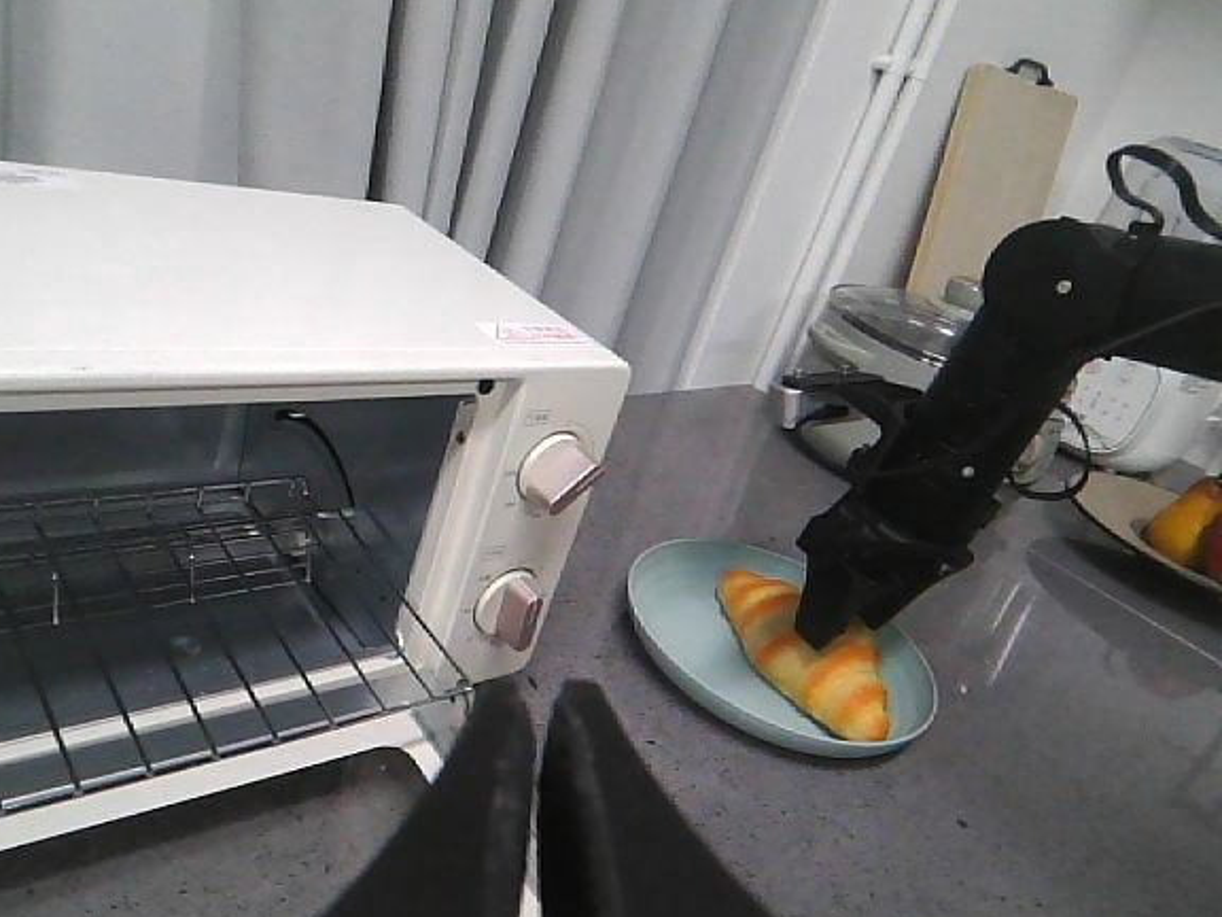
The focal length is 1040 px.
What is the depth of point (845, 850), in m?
0.503
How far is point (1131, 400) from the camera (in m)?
1.090
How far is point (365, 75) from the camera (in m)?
0.594
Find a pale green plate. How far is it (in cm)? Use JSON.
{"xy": [686, 631], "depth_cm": 62.6}
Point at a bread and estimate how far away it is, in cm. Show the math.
Pixel: (836, 684)
Endpoints: (720, 587), (886, 706)
Size in pixels = √((886 - 720)² + (706 - 587)²) = 204 px
Actual size ≈ 12.5 cm
Depth = focal length × actual size / size in pixels = 1040 × 12.5 / 204 = 63.7 cm
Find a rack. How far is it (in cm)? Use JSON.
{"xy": [88, 642], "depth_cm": 47.0}
